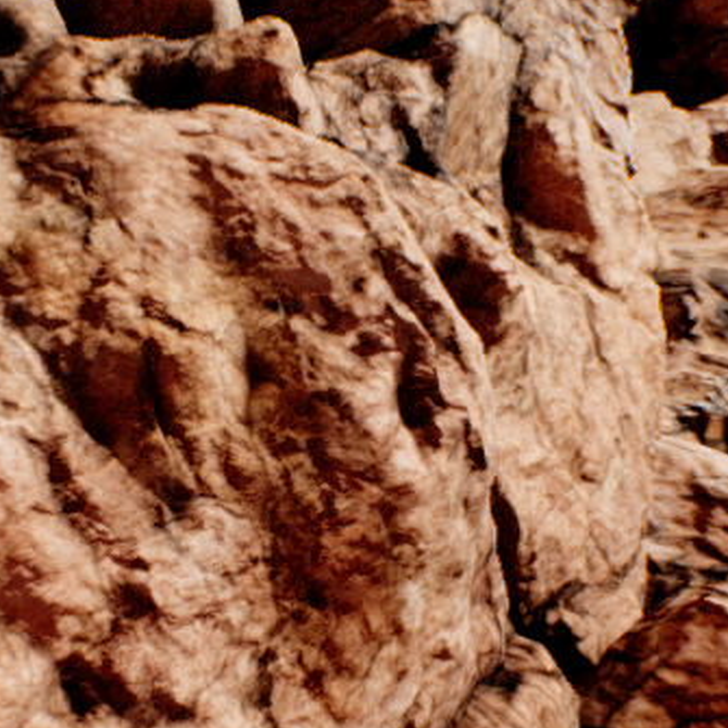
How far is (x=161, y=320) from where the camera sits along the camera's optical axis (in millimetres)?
5206

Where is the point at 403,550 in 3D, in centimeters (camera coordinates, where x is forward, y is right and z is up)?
(518, 27, -142)

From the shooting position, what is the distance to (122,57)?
281 inches

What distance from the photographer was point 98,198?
5983 millimetres

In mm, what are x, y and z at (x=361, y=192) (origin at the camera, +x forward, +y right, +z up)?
(6091, -69, 1379)

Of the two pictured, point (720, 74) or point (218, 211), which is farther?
point (720, 74)

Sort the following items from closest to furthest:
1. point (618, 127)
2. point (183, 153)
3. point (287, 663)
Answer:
point (287, 663) < point (183, 153) < point (618, 127)

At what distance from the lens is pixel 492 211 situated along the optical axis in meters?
10.4

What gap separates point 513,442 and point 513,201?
4.00 m

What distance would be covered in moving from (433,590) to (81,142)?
16.2 feet

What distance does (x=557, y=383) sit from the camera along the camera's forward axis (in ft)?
30.4

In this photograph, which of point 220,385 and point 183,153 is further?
point 183,153

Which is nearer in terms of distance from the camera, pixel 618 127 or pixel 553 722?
pixel 553 722

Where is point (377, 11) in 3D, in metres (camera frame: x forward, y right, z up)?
(9.12, 0.06, 4.13)

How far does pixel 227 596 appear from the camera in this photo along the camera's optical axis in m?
4.71

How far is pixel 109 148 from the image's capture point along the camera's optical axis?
6179mm

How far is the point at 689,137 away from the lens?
73.9ft

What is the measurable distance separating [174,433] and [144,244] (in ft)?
5.34

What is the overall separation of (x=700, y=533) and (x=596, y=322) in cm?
338

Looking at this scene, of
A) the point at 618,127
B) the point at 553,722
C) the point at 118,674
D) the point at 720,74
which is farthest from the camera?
the point at 720,74

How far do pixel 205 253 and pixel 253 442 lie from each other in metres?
1.74

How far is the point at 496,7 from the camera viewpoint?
9.98m

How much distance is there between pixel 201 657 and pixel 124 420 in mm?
1832
